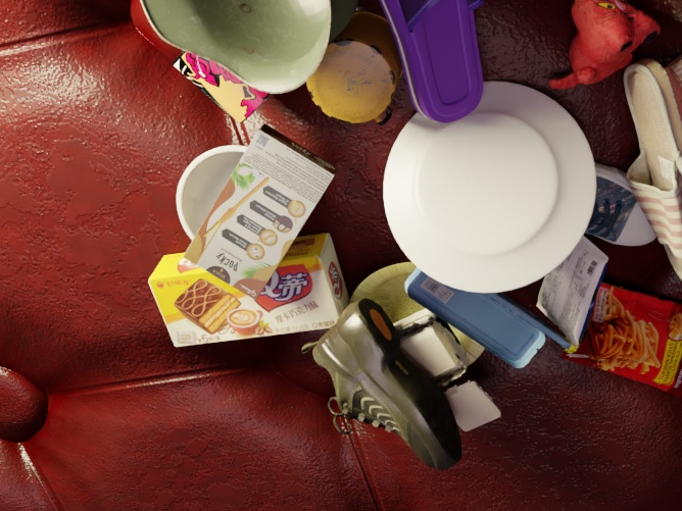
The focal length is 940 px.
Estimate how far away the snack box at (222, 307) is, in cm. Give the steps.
Opposite edges: (156, 304), (343, 279)
True span ≈ 24.2 cm
Span in pixels = √((343 - 156)² + (304 - 279)²) = 189 px
Depth = focal length · true span / span in pixels = 940 · 24.2 / 189 = 120.4 cm
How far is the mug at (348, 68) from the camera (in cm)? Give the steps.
Opposite edges: (357, 11), (357, 123)
True span ≈ 12.4 cm
Span in pixels = 123 - 11 = 112 px
Depth = focal length · true span / span in pixels = 940 · 12.4 / 112 = 104.1 cm
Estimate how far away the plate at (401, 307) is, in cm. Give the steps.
Opposite edges: (359, 283), (484, 350)
True span ≈ 18.4 cm
Span in pixels = √((484 - 359)² + (350 - 283)²) = 142 px
Depth = focal length · true span / span in pixels = 940 · 18.4 / 142 = 121.8 cm
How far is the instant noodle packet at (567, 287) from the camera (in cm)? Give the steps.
Opposite edges: (602, 252), (569, 349)
True span ≈ 12.7 cm
Span in pixels = √((602 - 569)² + (349 - 252)²) = 102 px
Depth = focal length · true span / span in pixels = 940 · 12.7 / 102 = 117.0 cm
